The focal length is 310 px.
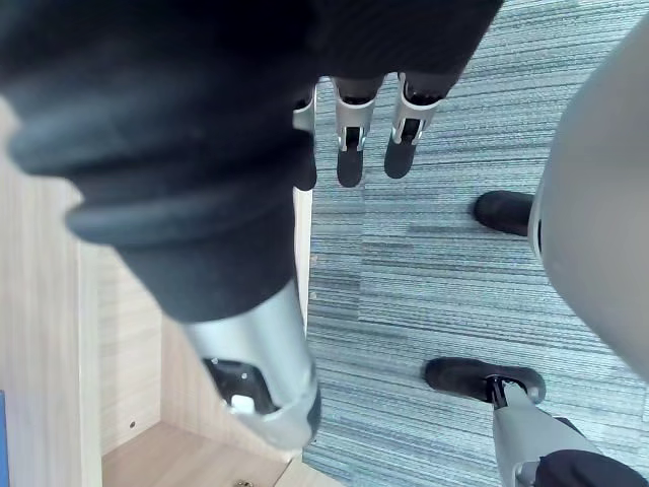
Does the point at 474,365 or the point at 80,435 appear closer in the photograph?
the point at 80,435

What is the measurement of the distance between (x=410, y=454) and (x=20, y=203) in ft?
2.303

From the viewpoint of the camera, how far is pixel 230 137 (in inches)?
1.67

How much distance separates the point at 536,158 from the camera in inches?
19.88

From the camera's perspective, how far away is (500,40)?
1.687ft

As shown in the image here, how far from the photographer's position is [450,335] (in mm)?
564

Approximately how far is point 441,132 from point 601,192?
435 mm

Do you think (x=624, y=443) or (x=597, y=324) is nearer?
(x=597, y=324)

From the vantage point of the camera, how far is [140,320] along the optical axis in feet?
2.206

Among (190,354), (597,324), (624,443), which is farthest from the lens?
(190,354)

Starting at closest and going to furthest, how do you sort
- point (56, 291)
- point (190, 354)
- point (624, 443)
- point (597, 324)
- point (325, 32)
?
point (325, 32)
point (597, 324)
point (56, 291)
point (624, 443)
point (190, 354)

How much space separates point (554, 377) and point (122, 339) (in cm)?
80.4

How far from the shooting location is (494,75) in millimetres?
521

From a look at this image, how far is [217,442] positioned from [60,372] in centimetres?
49.6

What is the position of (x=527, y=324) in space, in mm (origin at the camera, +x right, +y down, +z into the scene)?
(360, 116, 518)

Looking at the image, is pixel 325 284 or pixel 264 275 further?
pixel 325 284

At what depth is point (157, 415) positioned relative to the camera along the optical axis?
0.721 metres

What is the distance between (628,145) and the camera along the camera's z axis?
0.502ft

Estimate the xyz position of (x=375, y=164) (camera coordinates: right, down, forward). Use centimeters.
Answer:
(12.0, -17.8, 60.3)

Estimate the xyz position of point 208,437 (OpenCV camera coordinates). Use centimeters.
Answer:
(-23.3, 40.0, 67.6)

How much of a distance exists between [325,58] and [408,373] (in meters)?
0.628

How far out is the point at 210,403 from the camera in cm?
67.4

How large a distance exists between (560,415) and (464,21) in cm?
66.4
